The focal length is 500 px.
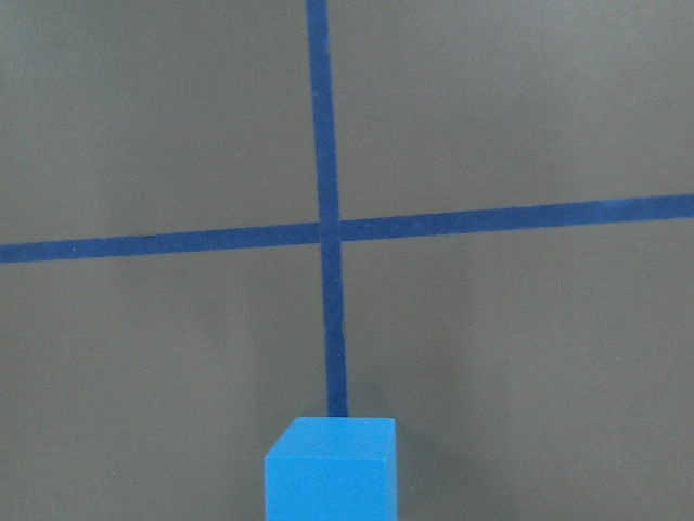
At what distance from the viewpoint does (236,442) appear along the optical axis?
250mm

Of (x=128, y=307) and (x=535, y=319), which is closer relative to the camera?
(x=535, y=319)

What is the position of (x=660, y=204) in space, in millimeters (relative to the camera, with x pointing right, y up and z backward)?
(136, 23, -216)

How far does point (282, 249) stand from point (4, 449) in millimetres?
192

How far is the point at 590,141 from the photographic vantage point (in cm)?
22.0

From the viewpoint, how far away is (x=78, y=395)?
0.263m

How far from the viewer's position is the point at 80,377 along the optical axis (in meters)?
0.262

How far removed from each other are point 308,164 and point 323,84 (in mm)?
39

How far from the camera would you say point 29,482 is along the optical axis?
0.884 feet

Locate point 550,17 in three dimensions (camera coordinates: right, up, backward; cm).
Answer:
(9.0, 10.7, -22.1)

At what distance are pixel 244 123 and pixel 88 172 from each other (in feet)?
0.288

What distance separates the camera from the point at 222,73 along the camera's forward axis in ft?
0.807

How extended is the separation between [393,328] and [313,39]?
0.467ft

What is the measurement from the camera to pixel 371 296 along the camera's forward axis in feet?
0.778

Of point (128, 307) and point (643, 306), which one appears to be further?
point (128, 307)

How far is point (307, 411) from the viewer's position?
0.244 metres

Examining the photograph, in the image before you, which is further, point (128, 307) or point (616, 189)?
point (128, 307)

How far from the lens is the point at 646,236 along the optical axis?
0.217 meters

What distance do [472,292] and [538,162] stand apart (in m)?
0.065

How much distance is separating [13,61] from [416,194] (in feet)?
0.737

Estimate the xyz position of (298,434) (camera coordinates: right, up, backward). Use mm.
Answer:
(-21, -76, -216)
